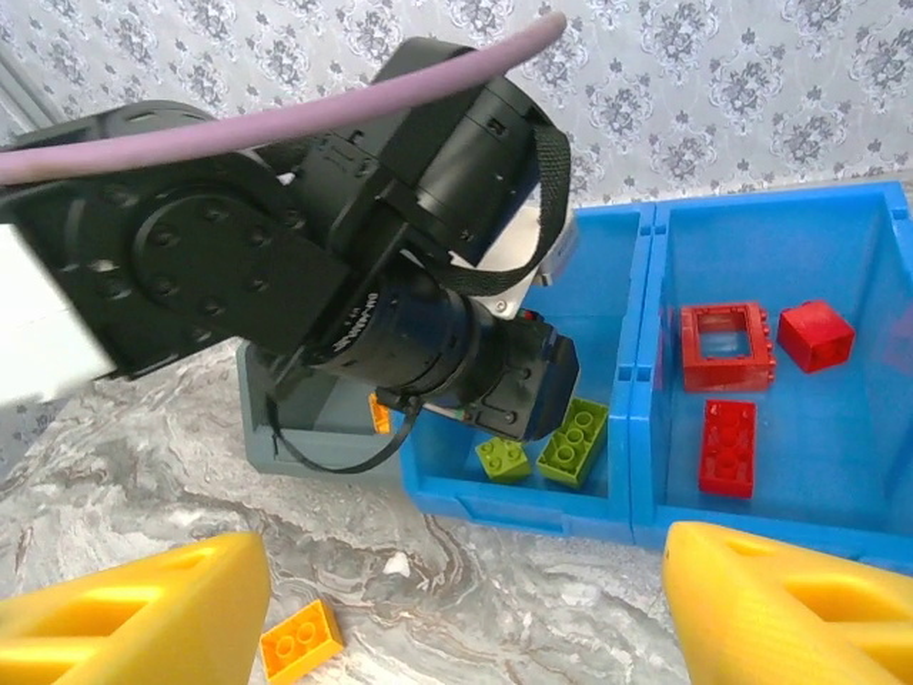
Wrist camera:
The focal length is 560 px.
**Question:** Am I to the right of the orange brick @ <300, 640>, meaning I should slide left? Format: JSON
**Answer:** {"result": true}

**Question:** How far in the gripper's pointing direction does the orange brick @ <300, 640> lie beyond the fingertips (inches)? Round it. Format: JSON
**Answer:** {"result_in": 7}

